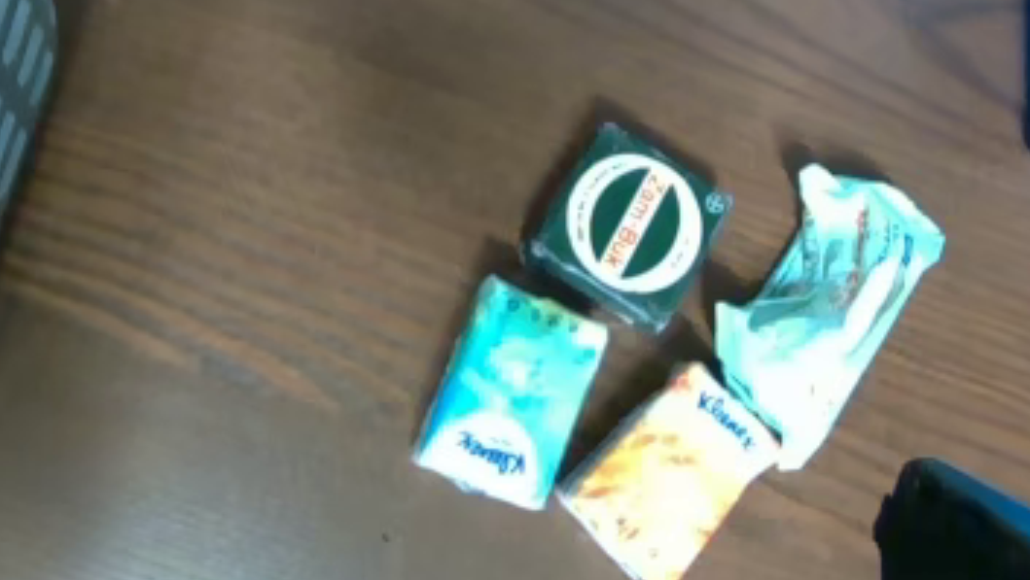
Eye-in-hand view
true length of the yellow snack bag at x=657, y=485: 7.5 cm
the mint packet at x=795, y=342 distance from lens: 36.2 cm
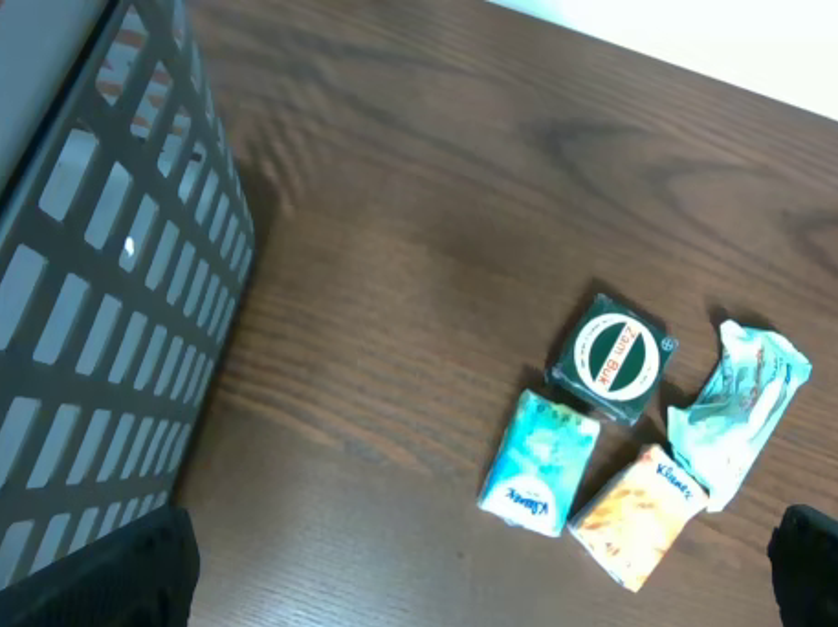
true length of the mint packet at x=551, y=437: 7.5 cm
the grey basket at x=74, y=228 distance from lens: 16.2 cm
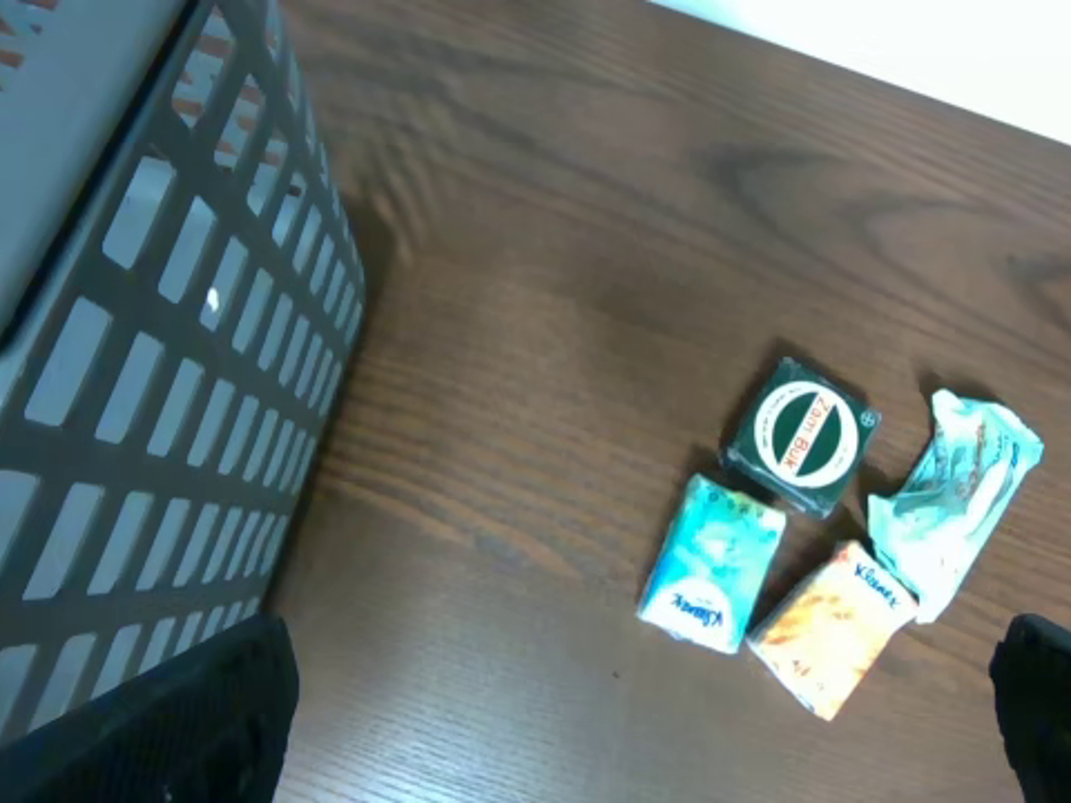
the grey basket at x=146, y=275 distance from lens: 16.2 cm
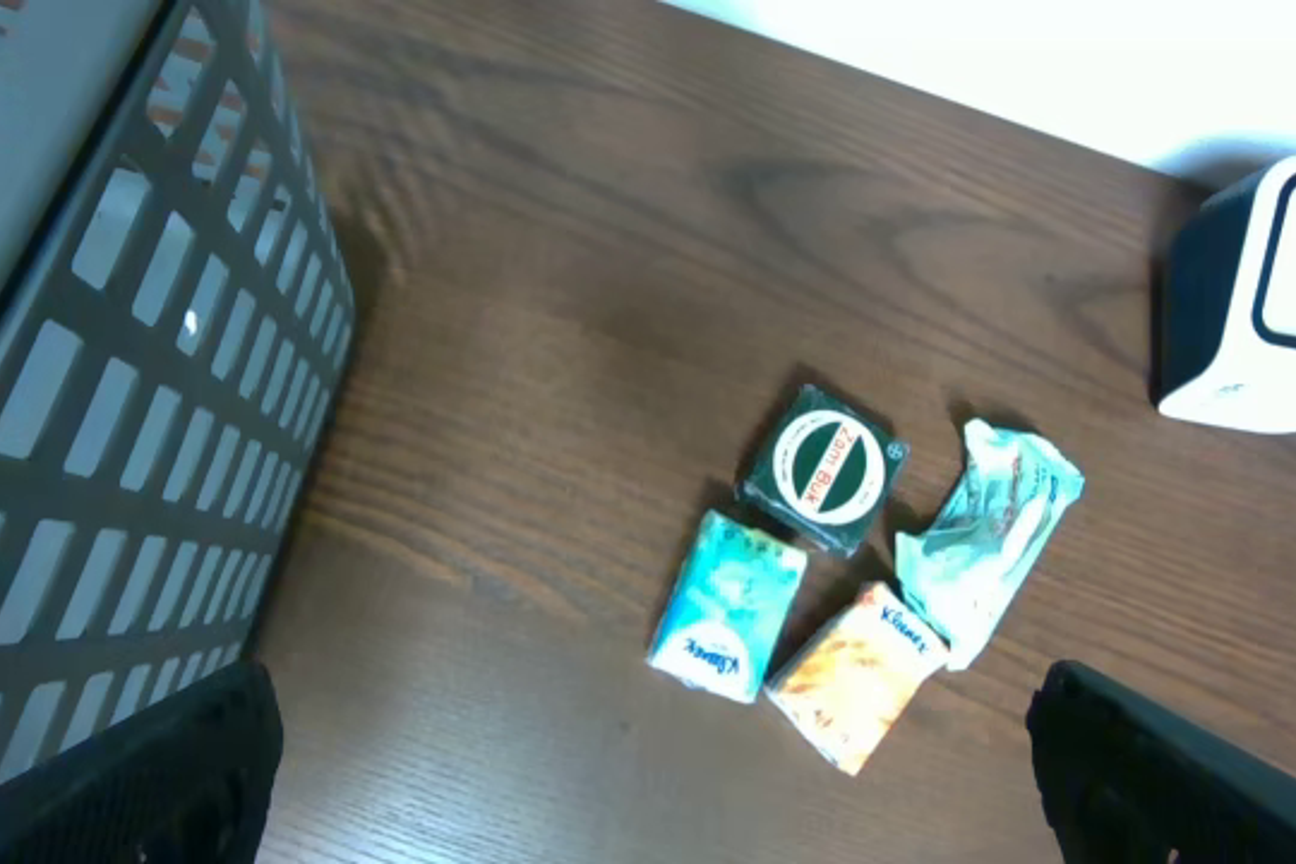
the mint packet at x=742, y=572 distance from lens: 35.7 cm
